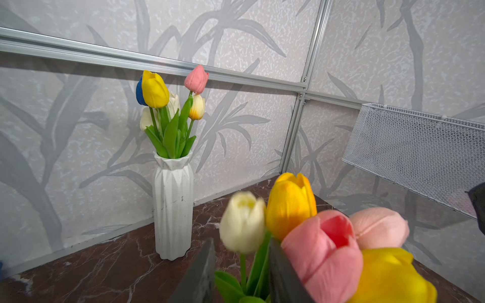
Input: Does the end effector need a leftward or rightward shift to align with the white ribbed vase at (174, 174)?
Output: Left
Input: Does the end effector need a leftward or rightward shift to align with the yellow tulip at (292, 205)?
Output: Right
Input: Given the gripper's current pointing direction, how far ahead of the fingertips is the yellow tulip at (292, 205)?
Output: 10mm
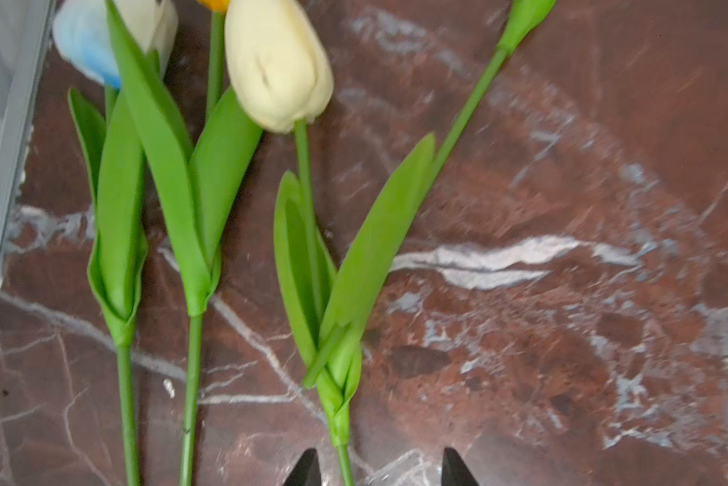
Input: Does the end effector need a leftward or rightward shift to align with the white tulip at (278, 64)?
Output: Left
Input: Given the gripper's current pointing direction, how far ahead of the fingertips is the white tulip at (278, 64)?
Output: 75mm
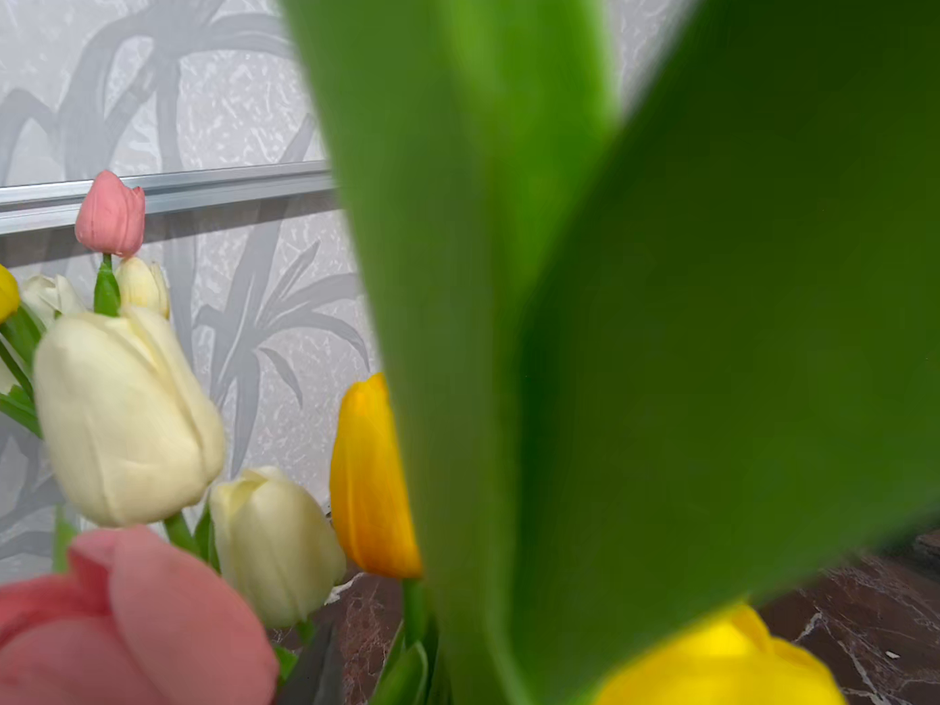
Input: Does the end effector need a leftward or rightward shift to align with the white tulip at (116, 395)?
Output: Left
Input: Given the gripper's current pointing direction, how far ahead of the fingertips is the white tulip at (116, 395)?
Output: 49mm
